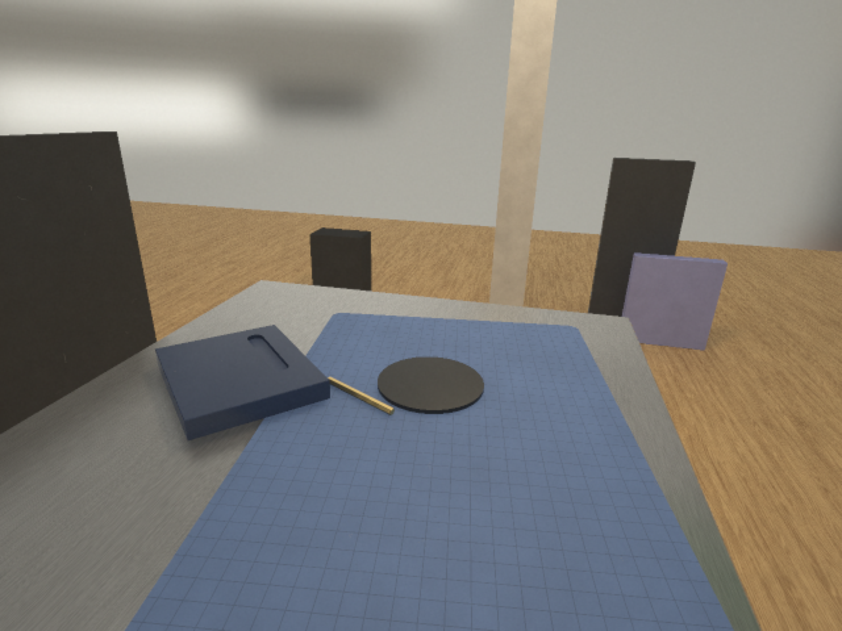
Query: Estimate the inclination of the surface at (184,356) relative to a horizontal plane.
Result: 0°
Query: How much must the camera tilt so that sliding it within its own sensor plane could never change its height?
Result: 68°
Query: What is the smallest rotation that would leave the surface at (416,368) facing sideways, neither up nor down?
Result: 90°
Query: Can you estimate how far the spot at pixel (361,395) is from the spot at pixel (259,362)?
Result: 4 inches
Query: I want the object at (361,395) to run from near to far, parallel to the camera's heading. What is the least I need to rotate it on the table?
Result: 51°
